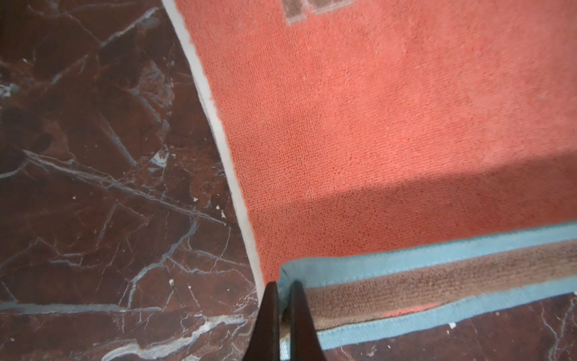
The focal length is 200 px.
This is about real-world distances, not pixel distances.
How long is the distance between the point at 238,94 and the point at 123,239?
12.1 centimetres

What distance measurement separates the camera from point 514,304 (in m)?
0.14

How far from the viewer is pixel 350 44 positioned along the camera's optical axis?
11.6cm

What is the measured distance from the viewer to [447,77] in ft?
0.38

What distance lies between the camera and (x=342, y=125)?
12.0 cm

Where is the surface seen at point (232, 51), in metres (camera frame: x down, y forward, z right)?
(-0.072, 0.121, -0.033)

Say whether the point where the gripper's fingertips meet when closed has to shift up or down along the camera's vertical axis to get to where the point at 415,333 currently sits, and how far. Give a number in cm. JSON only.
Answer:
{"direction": "down", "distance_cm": 4.8}

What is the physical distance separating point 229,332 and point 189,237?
0.07 metres

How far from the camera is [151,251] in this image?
0.457 ft

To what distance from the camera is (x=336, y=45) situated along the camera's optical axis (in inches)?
4.58

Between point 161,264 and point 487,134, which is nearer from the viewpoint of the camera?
point 487,134

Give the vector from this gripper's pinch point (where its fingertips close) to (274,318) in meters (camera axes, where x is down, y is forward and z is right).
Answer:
(-0.005, -0.023, -0.004)

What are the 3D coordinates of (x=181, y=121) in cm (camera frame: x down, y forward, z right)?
(-3.4, 12.9, -6.8)

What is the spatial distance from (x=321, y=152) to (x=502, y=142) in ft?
0.34

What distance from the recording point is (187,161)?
132 millimetres

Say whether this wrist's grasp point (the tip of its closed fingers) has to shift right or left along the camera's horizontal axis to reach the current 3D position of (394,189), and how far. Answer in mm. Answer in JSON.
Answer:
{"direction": "right", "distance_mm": 64}

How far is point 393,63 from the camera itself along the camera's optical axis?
11.5cm

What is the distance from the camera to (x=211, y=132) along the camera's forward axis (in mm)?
129

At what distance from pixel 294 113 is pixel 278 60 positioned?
30mm

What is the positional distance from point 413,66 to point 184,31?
0.14 m

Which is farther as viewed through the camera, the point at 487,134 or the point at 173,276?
the point at 173,276

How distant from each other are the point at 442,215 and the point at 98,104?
0.22m

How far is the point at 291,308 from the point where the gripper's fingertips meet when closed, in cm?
1.9

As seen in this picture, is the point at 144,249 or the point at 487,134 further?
the point at 144,249

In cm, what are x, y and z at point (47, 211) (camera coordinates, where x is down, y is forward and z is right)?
(2.0, 13.9, -16.5)
